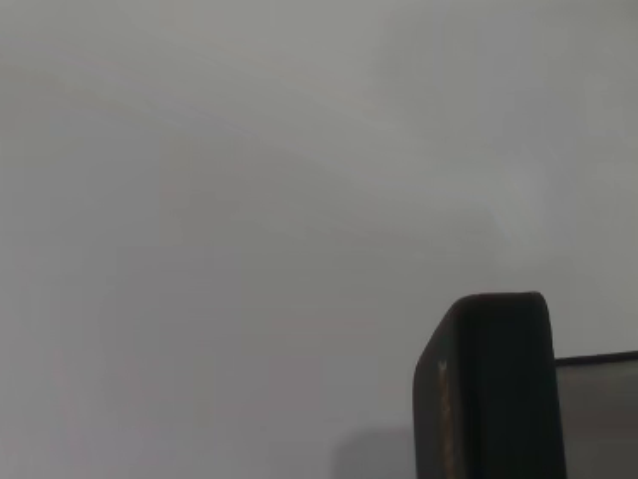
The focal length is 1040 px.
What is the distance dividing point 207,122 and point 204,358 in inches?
3.34

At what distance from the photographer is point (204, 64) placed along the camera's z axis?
1.208 feet

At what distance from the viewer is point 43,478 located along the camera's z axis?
12.68 inches

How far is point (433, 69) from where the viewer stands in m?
0.35

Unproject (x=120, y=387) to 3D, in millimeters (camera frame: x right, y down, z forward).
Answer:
(-63, 47, 328)

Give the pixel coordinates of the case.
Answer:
(491, 478)

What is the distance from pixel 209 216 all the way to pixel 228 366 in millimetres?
53

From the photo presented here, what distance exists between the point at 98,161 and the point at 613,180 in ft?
0.56

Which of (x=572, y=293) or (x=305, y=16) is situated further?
(x=305, y=16)

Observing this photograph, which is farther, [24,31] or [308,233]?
[24,31]

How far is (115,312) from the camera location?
33.8cm

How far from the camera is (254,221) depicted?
34.0 centimetres

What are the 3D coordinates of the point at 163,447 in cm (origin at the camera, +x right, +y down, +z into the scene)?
(-4.8, 6.4, 31.7)

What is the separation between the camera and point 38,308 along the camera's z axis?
34.5 cm

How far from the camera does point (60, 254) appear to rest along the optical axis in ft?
1.15

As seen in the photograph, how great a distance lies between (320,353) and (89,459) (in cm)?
7.9

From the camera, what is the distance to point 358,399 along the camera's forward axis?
1.018 ft
